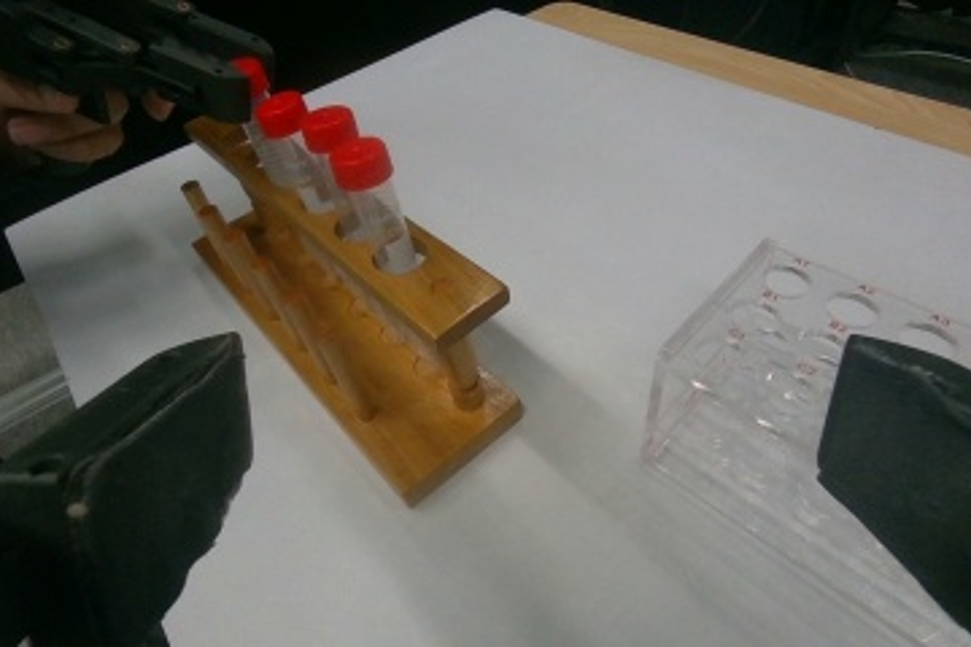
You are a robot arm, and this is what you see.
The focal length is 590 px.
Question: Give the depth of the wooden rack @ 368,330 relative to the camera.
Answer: 12.1 inches

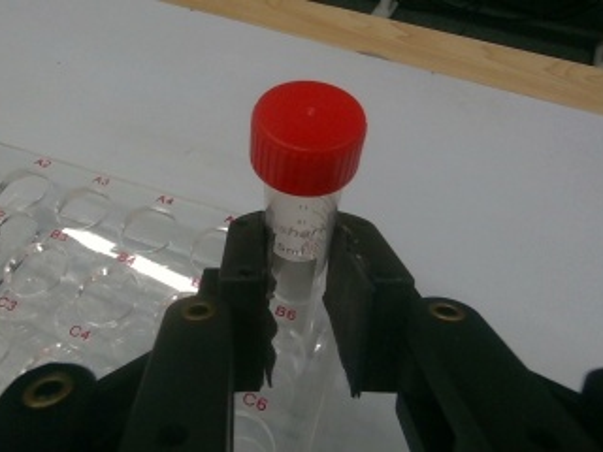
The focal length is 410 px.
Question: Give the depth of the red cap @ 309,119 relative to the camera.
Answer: 2.3 inches

